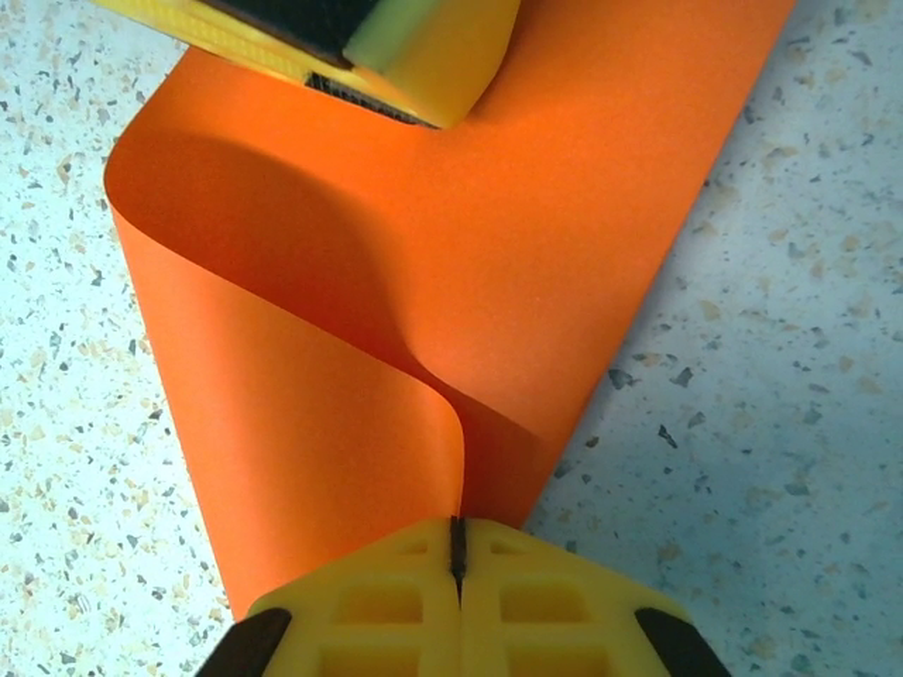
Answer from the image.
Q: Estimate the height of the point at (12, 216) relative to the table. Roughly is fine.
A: 0 millimeters.
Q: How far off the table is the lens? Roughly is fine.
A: 96 millimeters.
